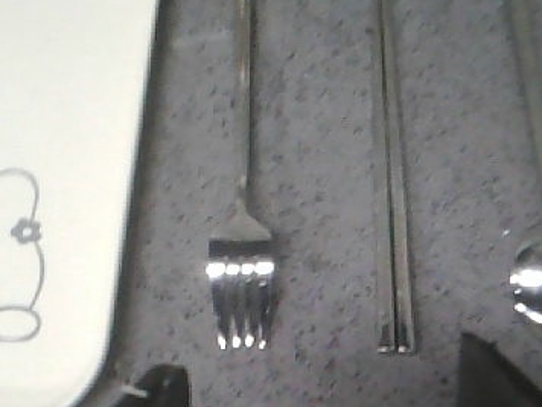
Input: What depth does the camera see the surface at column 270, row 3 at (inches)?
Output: 13.6
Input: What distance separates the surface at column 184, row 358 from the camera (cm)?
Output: 27.9
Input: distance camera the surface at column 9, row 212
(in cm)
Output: 30.6
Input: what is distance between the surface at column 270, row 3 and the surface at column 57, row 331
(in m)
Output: 0.172
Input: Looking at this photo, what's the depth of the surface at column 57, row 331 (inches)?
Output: 11.2
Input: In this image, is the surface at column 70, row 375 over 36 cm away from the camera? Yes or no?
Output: no
